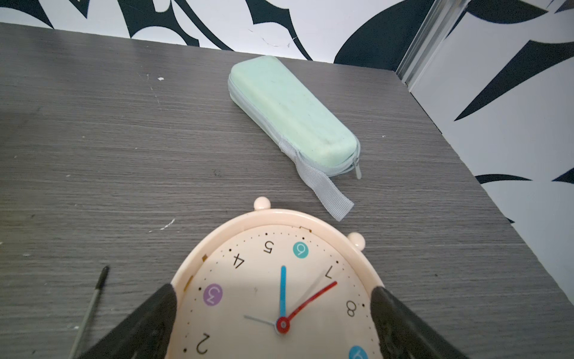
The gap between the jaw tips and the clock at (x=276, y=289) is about 0.028 m.
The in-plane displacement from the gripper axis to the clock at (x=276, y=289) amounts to 0.001 m right and 0.021 m down.
